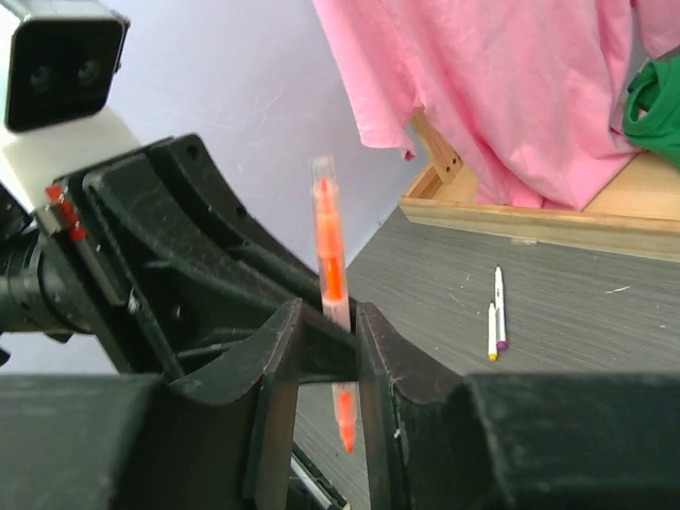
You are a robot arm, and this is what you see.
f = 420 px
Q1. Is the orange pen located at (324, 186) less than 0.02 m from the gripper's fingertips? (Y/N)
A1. N.

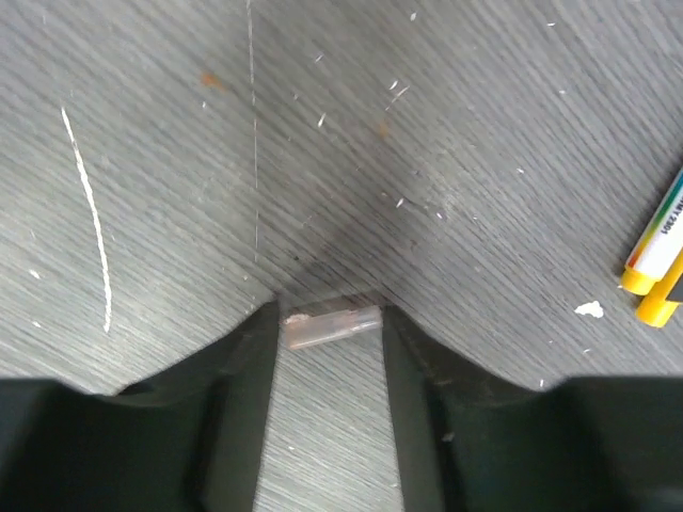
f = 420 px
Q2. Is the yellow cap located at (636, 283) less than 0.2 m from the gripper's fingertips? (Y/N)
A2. Y.

